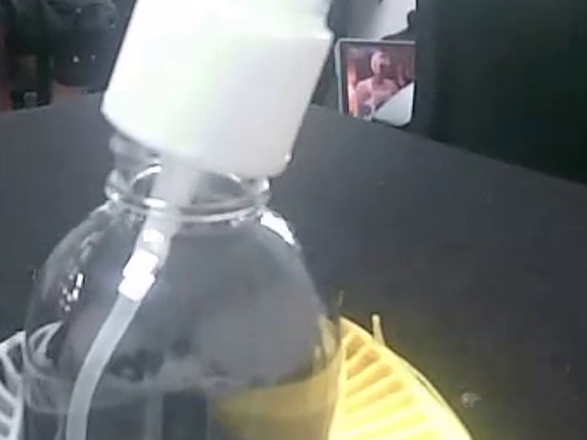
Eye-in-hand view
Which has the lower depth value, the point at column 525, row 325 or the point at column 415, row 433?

The point at column 415, row 433

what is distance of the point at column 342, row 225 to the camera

15.3 inches

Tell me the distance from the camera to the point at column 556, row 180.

18.7 inches

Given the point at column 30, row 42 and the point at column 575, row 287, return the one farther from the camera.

The point at column 30, row 42

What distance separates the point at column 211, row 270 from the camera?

3.6 inches

